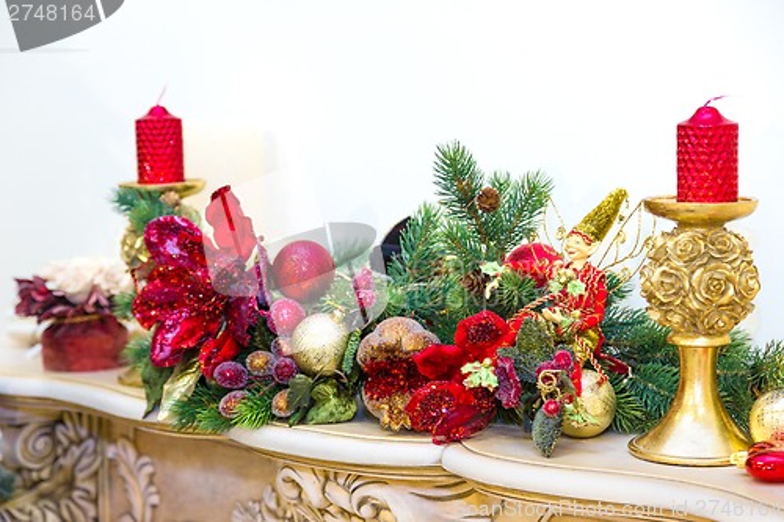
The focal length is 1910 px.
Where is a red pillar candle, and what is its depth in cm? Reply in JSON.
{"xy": [707, 157], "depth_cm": 148.3}
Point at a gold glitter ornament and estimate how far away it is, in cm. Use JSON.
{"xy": [591, 408], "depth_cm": 158.3}
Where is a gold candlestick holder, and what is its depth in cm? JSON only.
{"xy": [698, 323], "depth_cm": 150.0}
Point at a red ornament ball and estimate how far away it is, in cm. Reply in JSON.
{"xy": [303, 270], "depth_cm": 169.7}
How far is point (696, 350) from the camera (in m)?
1.522
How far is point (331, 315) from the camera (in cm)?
167.5
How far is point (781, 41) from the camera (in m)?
1.923
